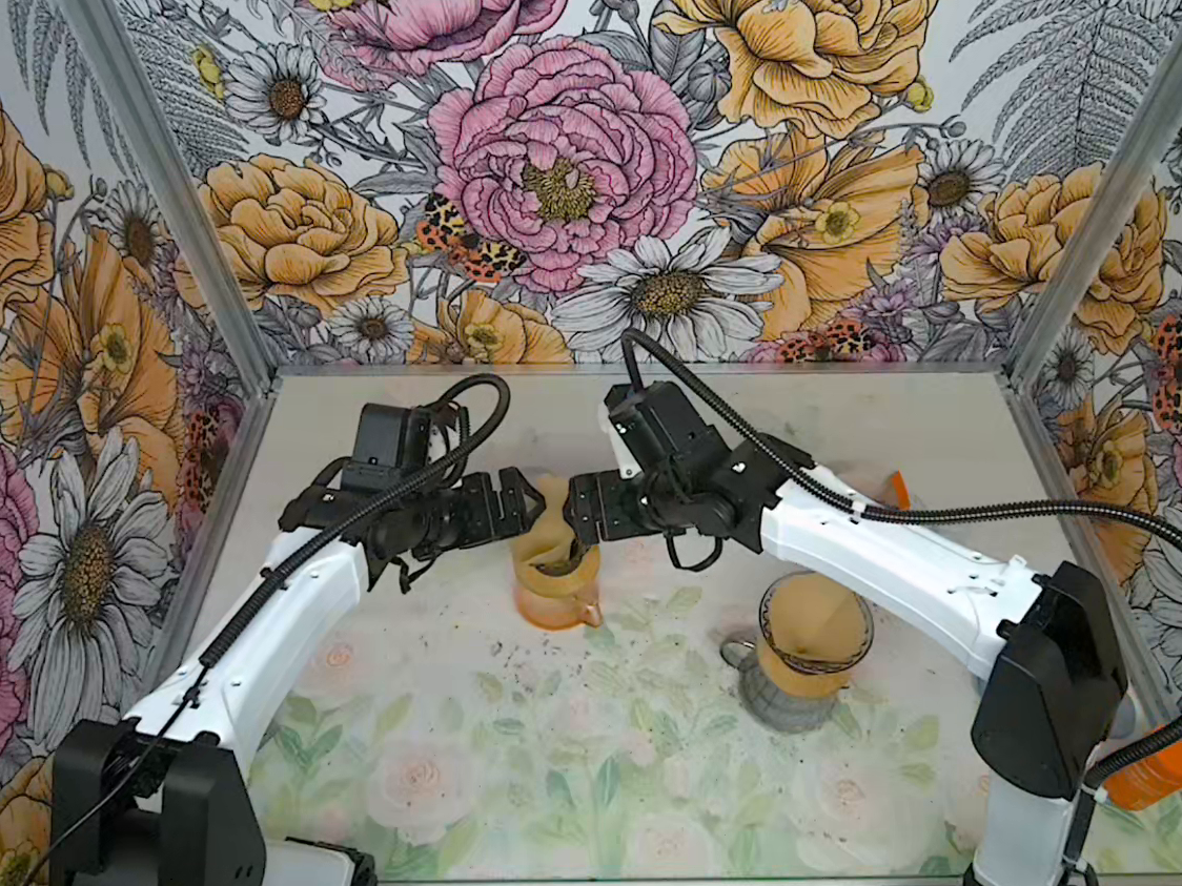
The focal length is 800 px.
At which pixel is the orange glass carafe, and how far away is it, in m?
(551, 613), 0.973 m
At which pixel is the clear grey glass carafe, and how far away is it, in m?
(737, 643), 0.869 m
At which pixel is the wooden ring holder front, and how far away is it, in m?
(780, 677), 0.808 m
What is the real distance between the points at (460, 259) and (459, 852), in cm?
75.5
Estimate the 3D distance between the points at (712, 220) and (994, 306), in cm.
47.0
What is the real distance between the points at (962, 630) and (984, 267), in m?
0.822
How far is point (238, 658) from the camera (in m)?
0.479
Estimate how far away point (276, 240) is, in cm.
110.7
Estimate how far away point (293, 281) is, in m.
1.163
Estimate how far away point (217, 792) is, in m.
0.411
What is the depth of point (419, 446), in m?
0.683
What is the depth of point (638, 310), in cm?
121.3
